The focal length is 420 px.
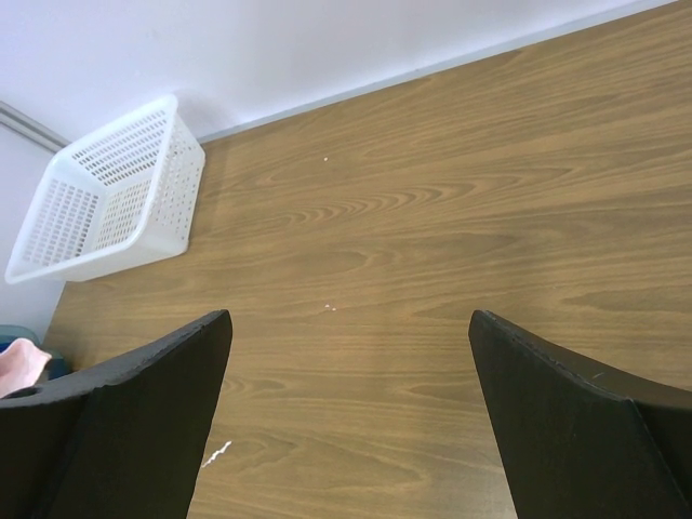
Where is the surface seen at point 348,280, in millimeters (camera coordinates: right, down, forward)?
(1, 19, 476)

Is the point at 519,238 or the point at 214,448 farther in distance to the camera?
the point at 214,448

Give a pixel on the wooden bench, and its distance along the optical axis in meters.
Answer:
(454, 215), 0.442 meters

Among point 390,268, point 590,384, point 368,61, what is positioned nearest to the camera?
point 590,384

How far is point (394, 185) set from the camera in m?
0.496

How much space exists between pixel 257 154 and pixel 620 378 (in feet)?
2.061

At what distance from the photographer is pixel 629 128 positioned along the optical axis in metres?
0.389

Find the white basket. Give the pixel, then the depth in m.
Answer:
(108, 194), 0.823 m

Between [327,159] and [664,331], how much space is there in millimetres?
417

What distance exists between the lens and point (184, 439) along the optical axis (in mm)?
103

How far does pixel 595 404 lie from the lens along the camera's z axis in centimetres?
7.2

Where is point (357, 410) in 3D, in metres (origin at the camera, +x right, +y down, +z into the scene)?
(0.009, 0.144, 0.412)

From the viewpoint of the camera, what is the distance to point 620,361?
0.323m

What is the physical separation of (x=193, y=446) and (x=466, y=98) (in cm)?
48.9

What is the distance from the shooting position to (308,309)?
0.489 meters

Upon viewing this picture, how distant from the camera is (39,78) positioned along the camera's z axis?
66.7 cm

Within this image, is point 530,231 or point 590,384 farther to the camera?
point 530,231

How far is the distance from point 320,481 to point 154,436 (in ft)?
1.181

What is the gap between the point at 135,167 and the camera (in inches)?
30.56
